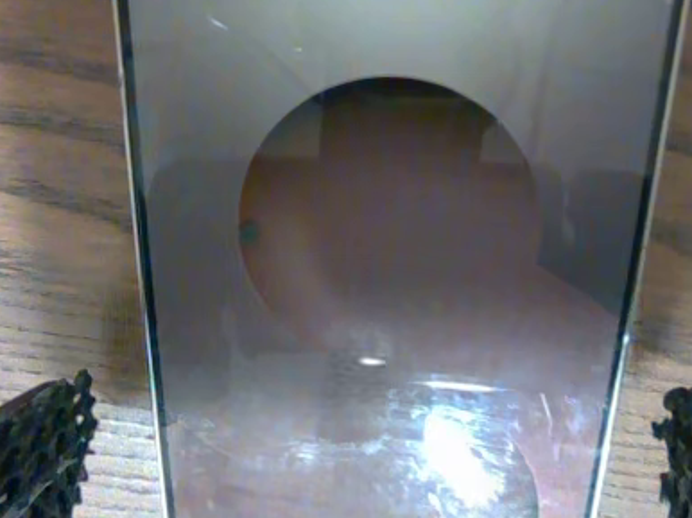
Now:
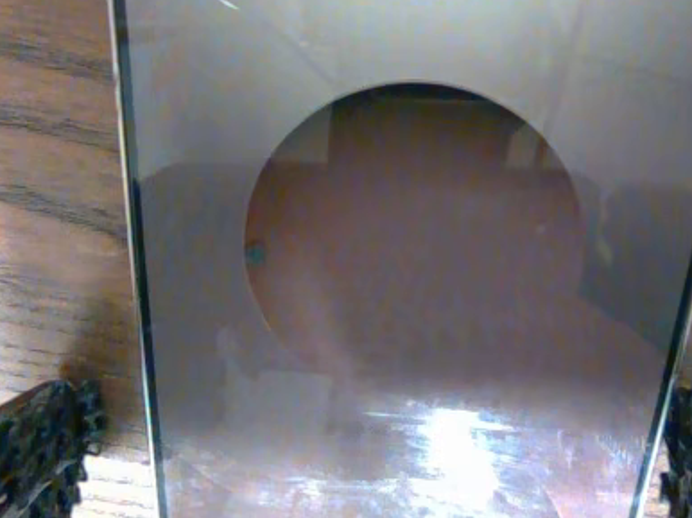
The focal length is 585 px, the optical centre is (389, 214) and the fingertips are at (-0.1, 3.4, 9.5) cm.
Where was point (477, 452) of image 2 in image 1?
[454, 412]
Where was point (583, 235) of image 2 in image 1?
[540, 215]
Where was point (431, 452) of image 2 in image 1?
[412, 414]
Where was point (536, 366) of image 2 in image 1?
[504, 333]
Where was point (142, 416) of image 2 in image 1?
[148, 386]
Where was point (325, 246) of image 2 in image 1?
[314, 231]
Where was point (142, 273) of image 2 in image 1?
[146, 256]
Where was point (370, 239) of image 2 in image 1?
[351, 219]
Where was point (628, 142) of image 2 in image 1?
[577, 127]
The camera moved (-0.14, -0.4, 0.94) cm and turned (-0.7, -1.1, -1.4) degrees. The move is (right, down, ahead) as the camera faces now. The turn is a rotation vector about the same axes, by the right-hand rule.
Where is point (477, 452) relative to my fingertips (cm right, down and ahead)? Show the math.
Same point in image 1: (454, 412)
Lens distortion: small
Corrected for the turn = (454, 412) rotated by (0.7, 1.1, 1.4) degrees = (460, 406)
Parallax in y = 406 - 452 = -46 px
Pixels from centre = 406 - 214 = 192 px
Depth = (focal length × move down - pixels from centre × move ahead) / parallax = (585 × (-0.4) - 192 × 0.94) / (-46) = (-234 - 180.48) / (-46) = -414.48 / (-46) = 9.0 cm
Right of the camera = (x - centre x) × depth / focal length = (477 - 389) × 9.0 / 585 = 1.4 cm
Down from the camera = (y - centre y) × depth / focal length = (452 - 214) × 9.0 / 585 = 3.7 cm
From the fingertips = (right, down, depth) - fingertips = (1.4, 3.7, 9.0) - (-0.1, 3.4, 9.5) = (1.5, 0.3, -0.5) cm
If I closed now, would that point be between the fingertips? yes
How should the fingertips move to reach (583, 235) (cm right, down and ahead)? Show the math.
Same point in image 1: (540, 215)
Lens distortion: small
Corrected for the turn = (540, 215) rotated by (0.7, 1.1, 1.4) degrees = (552, 212)
Parallax in x = 552 - 583 = -31 px
Pixels from centre = 552 - 389 = 163 px
Depth = (focal length × move right - pixels from centre × move ahead) / parallax = (585 × (-0.14) - 163 × 0.94) / (-31) = (-81.9 - 153.22) / (-31) = -235.12 / (-31) = 7.6 cm
Right of the camera = (x - centre x) × depth / focal length = (583 - 389) × 7.6 / 585 = 2.5 cm
Down from the camera = (y - centre y) × depth / focal length = (235 - 214) × 7.6 / 585 = 0.3 cm
From the fingertips = (right, down, depth) - fingertips = (2.5, 0.3, 7.6) - (-0.1, 3.4, 9.5) = (2.6, -3.1, -1.9) cm
If I closed now, would that point be between the fingertips? no
